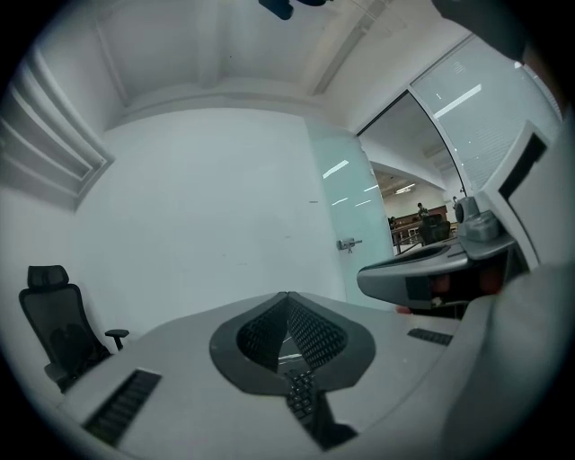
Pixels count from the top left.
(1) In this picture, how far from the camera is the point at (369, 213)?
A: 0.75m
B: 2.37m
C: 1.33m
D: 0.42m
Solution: C
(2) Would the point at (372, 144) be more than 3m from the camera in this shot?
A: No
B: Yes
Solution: A
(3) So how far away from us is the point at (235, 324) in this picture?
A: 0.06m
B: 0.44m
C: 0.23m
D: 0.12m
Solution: A
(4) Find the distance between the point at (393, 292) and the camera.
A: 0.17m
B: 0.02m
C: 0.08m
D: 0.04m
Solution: C
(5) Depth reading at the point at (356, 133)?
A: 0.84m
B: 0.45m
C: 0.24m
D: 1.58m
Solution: D
